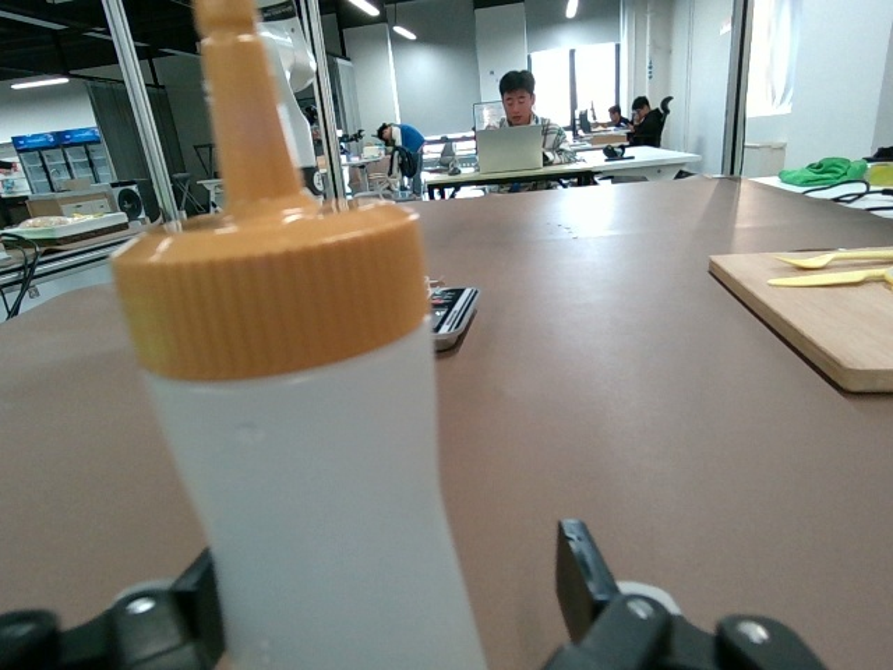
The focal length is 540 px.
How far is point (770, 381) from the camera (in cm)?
36.0
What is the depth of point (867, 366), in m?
0.33
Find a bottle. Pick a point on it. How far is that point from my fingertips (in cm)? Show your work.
Where the fingertips would meet: pixel (414, 534), depth ≈ 16.4 cm
Bottle: pixel (329, 531), depth ≈ 8.8 cm
Ahead = object depth - fingertip depth = 8.8 - 16.4 = -7.6 cm
Right of the fingertips ≈ -0.9 cm
Down from the fingertips ≈ -2.8 cm
Straight-line distance = √(ahead² + right² + down²) = √((-7.6)² + (-0.9)² + (-2.8)²) = 8.1 cm
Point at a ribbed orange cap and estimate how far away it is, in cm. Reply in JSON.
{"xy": [274, 288], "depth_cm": 7.2}
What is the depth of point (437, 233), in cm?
104.7
